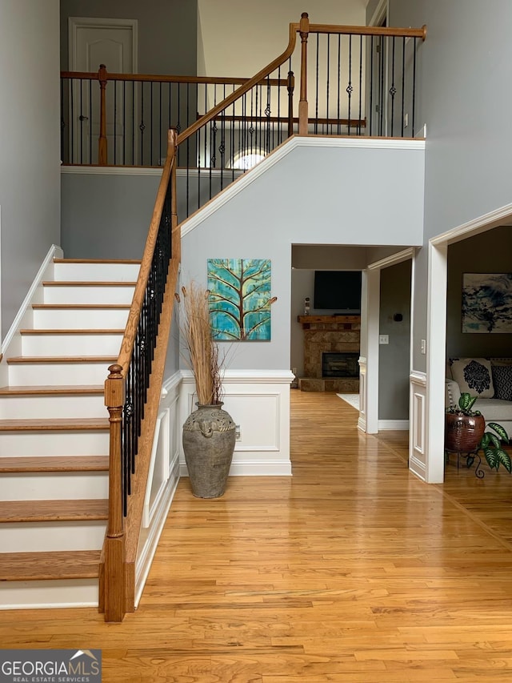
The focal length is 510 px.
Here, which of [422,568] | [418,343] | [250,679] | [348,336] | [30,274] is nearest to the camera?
[250,679]

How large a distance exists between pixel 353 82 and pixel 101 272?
632 cm

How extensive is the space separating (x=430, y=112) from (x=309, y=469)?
11.0ft

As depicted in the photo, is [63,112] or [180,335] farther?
[63,112]

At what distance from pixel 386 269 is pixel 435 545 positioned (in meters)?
4.04

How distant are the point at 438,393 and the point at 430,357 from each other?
0.31 m

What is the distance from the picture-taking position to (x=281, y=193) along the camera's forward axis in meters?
4.48

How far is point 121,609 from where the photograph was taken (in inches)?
89.8

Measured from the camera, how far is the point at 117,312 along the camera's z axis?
397 centimetres

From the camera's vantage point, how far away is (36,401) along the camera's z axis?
3.20 metres

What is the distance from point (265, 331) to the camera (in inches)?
178

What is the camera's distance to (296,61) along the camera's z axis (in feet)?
27.3

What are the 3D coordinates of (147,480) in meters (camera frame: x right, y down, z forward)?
(-0.60, 0.77, 2.80)

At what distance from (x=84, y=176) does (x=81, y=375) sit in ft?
8.75

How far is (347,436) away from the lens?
6.16 m

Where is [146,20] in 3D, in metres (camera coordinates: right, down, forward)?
(-1.45, -4.27, 6.76)

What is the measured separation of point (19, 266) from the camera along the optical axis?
366cm

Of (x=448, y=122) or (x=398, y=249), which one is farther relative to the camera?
(x=398, y=249)

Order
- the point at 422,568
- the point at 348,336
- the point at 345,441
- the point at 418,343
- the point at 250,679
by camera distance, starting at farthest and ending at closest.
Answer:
the point at 348,336
the point at 345,441
the point at 418,343
the point at 422,568
the point at 250,679

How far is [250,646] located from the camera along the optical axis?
2.13m

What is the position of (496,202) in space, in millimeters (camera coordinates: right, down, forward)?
(1525, -878, 3223)

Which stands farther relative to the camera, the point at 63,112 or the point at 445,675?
the point at 63,112

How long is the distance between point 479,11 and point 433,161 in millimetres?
1117
